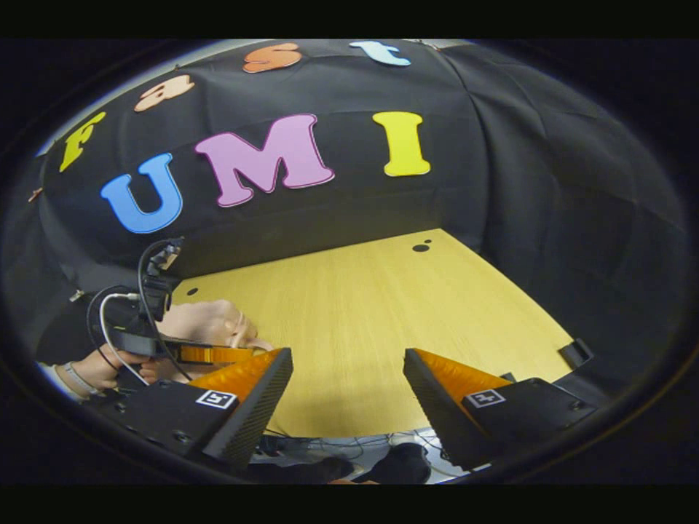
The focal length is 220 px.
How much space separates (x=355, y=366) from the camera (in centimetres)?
35.4

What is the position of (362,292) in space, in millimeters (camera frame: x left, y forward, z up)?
(-32, 550, -85)

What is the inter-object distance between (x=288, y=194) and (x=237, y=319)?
1.451ft

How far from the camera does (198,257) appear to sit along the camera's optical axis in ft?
2.294

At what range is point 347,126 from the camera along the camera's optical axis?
0.522 meters

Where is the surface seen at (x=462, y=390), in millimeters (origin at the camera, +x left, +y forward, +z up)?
(-57, 78, -69)

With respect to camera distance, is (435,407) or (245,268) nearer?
(435,407)

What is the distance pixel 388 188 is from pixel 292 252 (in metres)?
0.427

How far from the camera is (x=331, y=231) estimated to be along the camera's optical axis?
76.1 centimetres

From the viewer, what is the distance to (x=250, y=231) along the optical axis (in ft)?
2.268

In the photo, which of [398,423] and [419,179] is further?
[419,179]

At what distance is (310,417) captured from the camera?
262 millimetres

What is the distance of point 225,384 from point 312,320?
0.415 m

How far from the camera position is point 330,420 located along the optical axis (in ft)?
0.838

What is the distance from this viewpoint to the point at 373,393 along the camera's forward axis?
29.6 cm

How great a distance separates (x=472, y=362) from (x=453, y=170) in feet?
2.315

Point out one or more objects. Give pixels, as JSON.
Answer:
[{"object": "suitcase", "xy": [203, 321]}, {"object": "floor", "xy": [341, 448]}]

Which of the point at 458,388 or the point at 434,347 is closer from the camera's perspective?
the point at 458,388
